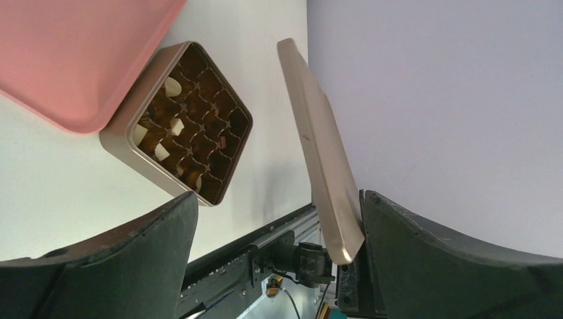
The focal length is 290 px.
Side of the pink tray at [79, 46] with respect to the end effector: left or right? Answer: Left.
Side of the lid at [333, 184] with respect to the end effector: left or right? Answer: Right.
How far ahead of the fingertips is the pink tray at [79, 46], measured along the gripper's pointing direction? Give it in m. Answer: 0.220 meters.
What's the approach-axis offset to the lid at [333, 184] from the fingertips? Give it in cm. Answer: 4.3 centimeters.
